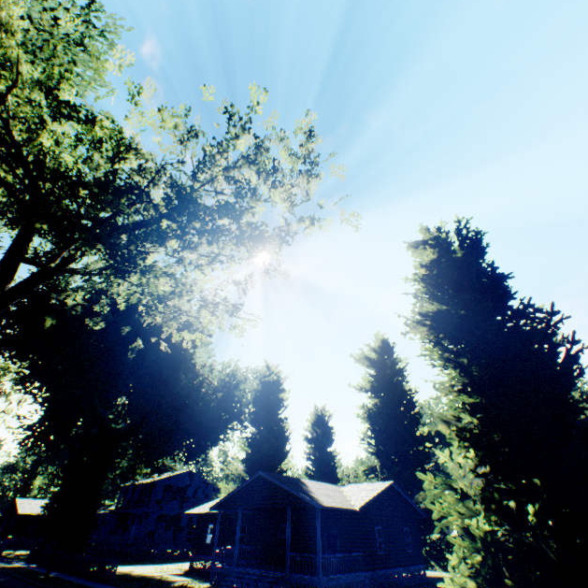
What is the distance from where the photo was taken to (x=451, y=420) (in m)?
10.4

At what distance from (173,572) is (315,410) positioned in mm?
23392

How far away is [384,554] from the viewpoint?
73.4ft

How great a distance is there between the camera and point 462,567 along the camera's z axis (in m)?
8.76

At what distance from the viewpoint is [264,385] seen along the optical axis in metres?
35.0

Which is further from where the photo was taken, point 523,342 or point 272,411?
point 272,411

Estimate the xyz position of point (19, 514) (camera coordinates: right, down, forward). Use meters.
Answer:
(-46.13, 36.99, 49.84)

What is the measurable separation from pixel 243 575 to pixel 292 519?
6326mm

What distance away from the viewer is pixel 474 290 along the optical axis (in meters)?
12.1

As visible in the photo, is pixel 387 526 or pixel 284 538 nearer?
pixel 387 526

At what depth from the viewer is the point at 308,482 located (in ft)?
81.2

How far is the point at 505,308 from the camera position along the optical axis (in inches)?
493

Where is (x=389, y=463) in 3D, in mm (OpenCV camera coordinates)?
(10375, 18469, 32688)

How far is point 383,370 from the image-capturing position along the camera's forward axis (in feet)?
125

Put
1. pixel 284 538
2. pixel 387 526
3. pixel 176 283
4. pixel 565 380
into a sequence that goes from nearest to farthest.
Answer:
pixel 176 283 < pixel 565 380 < pixel 387 526 < pixel 284 538

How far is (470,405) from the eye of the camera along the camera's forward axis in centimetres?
1026

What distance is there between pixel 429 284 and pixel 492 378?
17.8 feet

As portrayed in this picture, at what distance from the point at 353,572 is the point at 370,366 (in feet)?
77.6

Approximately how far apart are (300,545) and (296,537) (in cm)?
60

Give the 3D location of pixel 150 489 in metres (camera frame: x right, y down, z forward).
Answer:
(-20.21, 27.55, 42.03)

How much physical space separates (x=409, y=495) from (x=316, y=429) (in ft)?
44.9

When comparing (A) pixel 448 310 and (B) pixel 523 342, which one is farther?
(A) pixel 448 310

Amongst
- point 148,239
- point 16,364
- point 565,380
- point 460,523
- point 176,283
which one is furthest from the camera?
point 16,364
